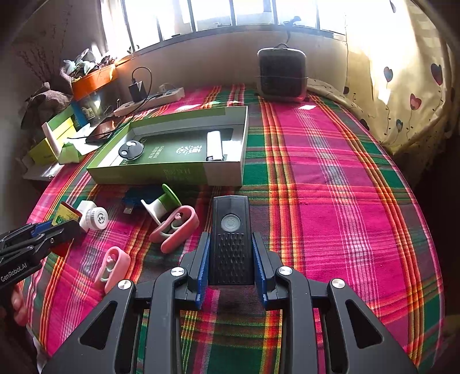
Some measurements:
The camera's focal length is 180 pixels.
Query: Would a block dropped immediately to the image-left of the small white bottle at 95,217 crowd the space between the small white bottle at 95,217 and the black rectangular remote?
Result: no
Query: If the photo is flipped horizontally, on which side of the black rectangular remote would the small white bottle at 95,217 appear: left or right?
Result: right
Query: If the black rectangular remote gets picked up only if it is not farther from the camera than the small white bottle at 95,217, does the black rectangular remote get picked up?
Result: yes
